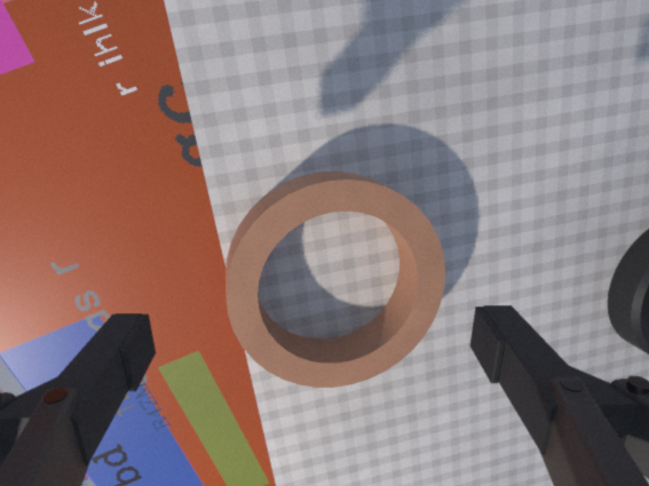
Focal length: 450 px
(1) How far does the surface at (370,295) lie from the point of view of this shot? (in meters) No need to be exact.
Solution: 0.24 m
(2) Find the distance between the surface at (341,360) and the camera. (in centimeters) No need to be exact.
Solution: 22 cm
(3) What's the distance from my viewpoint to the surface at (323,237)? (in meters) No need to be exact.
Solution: 0.22 m
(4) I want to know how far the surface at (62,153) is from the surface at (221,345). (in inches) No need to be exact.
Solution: 5 in
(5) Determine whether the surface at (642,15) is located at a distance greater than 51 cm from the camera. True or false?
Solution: false
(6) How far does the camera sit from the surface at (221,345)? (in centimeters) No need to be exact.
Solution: 23 cm
